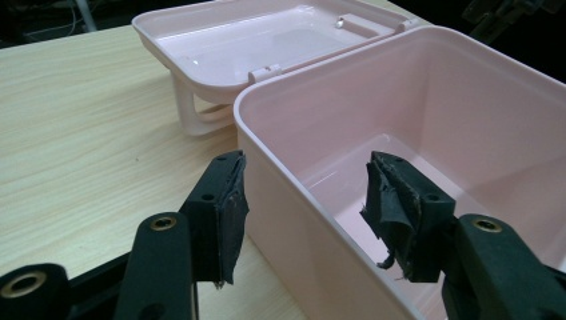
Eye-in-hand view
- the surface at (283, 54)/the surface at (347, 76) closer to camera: The surface at (347, 76).
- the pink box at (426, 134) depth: 30.4 centimetres.
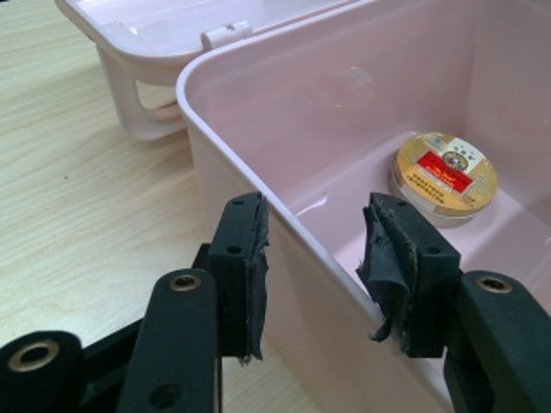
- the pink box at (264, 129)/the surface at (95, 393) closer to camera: The surface at (95, 393).
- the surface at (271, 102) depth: 19.5 centimetres.
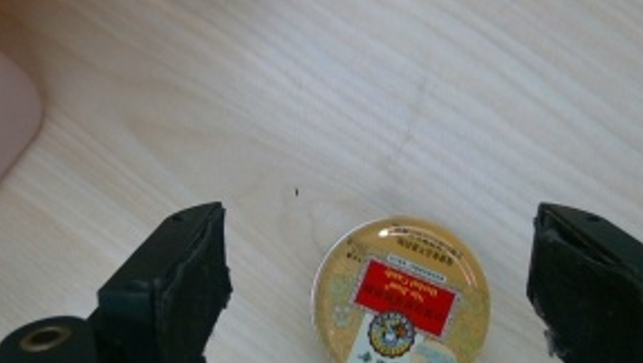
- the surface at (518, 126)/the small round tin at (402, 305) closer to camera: The small round tin at (402, 305).
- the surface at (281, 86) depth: 22.5 centimetres.
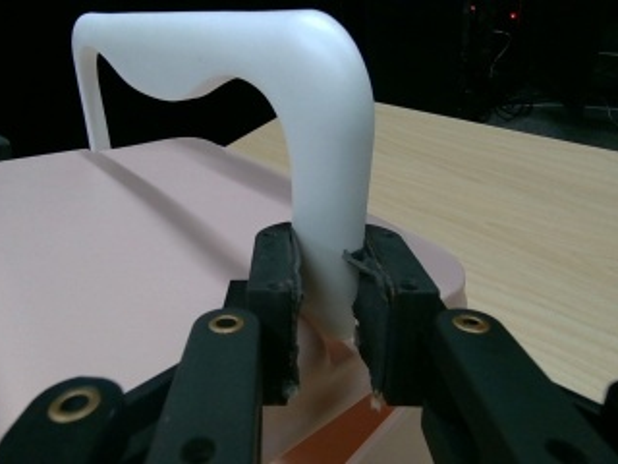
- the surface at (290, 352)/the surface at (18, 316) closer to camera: The surface at (290, 352).
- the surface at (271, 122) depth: 64.6 centimetres.
